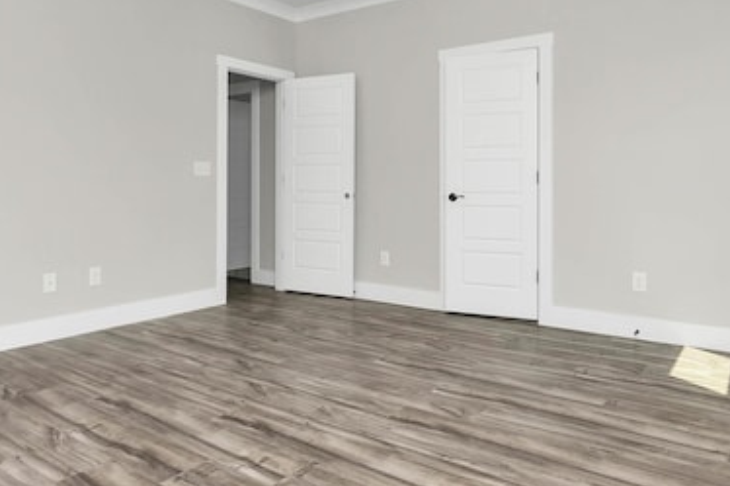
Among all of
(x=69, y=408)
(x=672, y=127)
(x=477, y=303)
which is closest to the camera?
(x=69, y=408)

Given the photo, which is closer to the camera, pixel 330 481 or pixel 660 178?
pixel 330 481

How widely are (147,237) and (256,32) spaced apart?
2.16 meters

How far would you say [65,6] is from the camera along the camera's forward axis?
3.78 m

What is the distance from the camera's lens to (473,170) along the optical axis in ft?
15.7

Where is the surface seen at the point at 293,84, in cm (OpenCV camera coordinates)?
(-69, -152, 553)

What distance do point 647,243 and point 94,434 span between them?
3.52 meters

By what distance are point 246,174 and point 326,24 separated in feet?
7.35

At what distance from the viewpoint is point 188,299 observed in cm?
479

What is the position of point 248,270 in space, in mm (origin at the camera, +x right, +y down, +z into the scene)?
(-1386, 308, 6981)

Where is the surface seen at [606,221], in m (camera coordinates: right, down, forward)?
(1.67, -0.16, 4.28)

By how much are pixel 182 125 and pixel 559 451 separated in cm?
358

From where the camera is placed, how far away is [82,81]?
3923 millimetres

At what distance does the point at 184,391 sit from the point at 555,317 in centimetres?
275

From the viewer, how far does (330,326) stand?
4406 millimetres

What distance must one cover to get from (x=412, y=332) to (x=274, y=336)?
3.20ft

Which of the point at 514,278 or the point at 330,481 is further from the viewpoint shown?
the point at 514,278

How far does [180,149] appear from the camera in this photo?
464 centimetres

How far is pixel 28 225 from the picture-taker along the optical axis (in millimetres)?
3715

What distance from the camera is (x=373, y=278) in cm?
540

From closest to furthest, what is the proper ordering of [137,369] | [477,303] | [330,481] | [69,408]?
[330,481], [69,408], [137,369], [477,303]

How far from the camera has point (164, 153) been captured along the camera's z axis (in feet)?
14.8

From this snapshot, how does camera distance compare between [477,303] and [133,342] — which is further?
[477,303]
